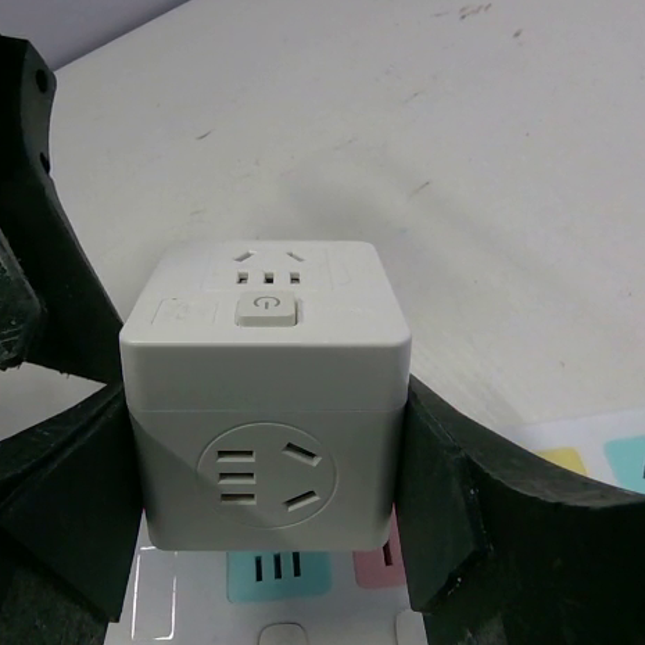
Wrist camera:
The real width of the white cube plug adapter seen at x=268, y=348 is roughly 2.2in.
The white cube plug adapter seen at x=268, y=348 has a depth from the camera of 4.1in.
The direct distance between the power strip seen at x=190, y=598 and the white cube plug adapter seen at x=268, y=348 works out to 4.5in.
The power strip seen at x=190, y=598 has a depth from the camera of 6.9in.
